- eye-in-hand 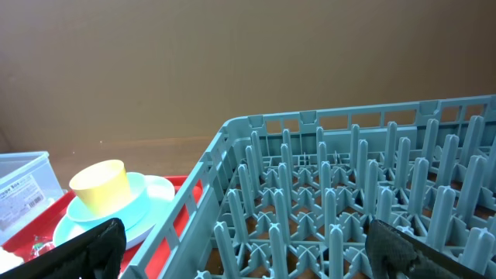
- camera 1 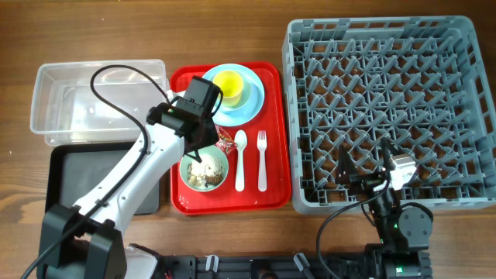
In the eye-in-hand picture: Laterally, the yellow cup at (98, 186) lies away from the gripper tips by 8.0 inches to the left.
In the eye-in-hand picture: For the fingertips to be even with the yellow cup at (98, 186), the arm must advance 8.3 inches.
